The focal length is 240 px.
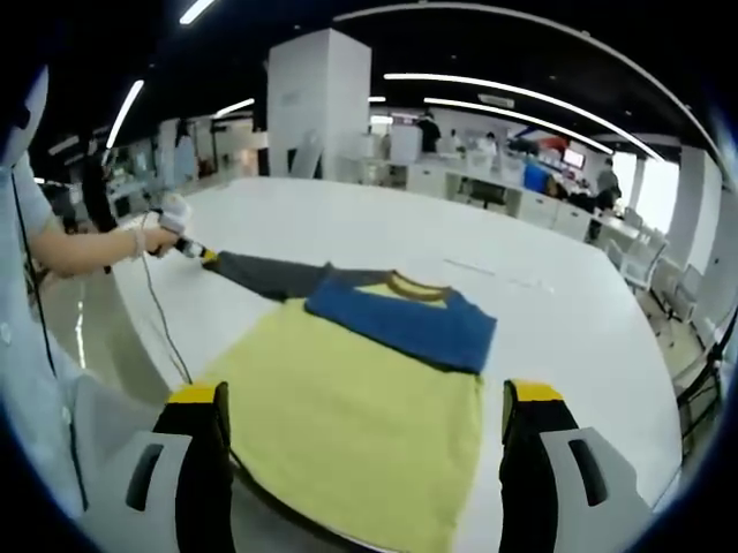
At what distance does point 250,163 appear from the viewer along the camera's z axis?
200.21 inches

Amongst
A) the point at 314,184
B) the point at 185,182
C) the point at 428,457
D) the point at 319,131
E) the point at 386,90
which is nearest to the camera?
the point at 428,457

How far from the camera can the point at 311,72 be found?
2.10 metres

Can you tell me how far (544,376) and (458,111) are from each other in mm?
7052

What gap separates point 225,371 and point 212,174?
6.47m

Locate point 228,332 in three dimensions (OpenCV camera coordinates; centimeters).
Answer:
(-22.2, 9.0, 35.1)

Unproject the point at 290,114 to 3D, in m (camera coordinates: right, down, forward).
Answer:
(-0.942, -2.063, 2.497)

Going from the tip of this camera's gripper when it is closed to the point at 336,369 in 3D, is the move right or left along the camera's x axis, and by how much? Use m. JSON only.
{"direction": "left", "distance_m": 0.049}

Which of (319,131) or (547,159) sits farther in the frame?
(547,159)

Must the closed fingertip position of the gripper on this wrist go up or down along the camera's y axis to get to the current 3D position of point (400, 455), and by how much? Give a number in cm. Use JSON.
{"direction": "down", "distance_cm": 13.6}

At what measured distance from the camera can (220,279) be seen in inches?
18.74

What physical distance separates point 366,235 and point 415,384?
47.2 cm

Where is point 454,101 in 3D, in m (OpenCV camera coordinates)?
(2.344, -4.553, 4.823)

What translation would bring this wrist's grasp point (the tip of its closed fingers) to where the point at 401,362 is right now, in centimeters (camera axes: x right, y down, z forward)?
(4.0, 6.2, 19.3)

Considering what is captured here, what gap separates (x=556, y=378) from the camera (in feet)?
0.90

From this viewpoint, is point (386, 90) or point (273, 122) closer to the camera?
point (273, 122)

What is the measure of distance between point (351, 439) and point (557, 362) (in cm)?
35.0

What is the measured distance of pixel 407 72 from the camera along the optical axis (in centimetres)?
364.5

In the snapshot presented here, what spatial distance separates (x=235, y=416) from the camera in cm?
23.2

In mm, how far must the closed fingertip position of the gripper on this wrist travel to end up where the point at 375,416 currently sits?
164

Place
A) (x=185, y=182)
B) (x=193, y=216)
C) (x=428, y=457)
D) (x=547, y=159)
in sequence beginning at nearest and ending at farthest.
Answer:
(x=428, y=457), (x=193, y=216), (x=547, y=159), (x=185, y=182)

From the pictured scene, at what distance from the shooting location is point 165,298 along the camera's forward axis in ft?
1.32

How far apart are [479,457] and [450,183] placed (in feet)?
8.73

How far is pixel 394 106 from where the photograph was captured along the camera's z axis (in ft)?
17.65

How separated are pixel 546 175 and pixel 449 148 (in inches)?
149.54

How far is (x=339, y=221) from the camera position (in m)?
0.77

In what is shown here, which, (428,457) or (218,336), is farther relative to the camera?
(218,336)
